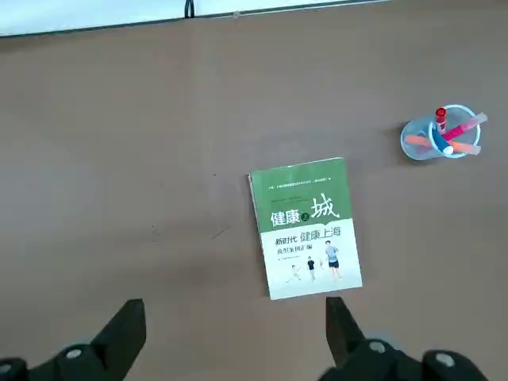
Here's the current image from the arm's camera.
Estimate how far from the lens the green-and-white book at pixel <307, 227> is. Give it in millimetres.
563 millimeters.

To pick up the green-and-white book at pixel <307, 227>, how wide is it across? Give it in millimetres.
174 millimeters.

